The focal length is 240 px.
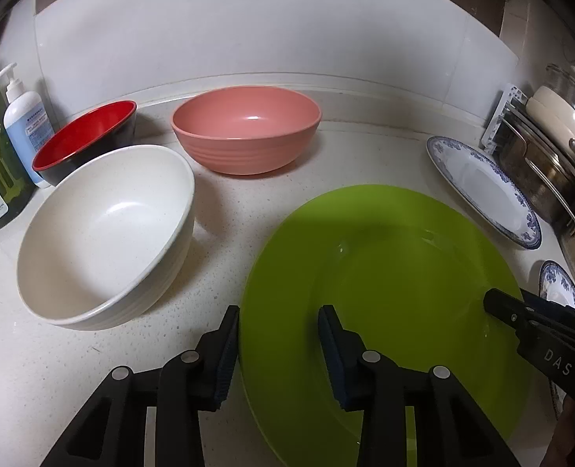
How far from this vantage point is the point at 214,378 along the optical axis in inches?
2.60

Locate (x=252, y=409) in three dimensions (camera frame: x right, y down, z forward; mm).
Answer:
(-13, 68, 75)

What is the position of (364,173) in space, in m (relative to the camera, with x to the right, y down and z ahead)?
(0.071, -0.056, 0.210)

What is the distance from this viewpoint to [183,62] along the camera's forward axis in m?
0.19

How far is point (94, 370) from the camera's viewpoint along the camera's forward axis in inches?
3.34

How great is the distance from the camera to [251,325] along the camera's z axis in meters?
0.10

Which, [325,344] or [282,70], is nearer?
[325,344]

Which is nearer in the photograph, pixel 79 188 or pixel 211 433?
pixel 211 433

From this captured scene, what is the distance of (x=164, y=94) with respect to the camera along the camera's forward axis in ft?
0.70

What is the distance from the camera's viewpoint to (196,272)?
133 mm

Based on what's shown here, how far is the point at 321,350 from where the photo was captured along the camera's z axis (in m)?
0.10

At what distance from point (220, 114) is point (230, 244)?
0.14 m

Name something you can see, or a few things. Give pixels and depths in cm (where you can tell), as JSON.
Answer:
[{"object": "white bowl", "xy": [102, 235], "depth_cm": 13.6}, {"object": "pink bowl", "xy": [245, 128], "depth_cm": 21.3}, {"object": "large green plate", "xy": [393, 281], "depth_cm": 13.6}, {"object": "white pump bottle", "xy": [23, 121]}, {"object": "red bowl", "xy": [85, 139]}]

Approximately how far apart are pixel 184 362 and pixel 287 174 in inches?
6.42

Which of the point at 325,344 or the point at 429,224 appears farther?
the point at 429,224

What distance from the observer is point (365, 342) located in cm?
11.2

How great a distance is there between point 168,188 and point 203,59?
17.5 centimetres

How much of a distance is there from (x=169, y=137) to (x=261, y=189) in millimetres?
144
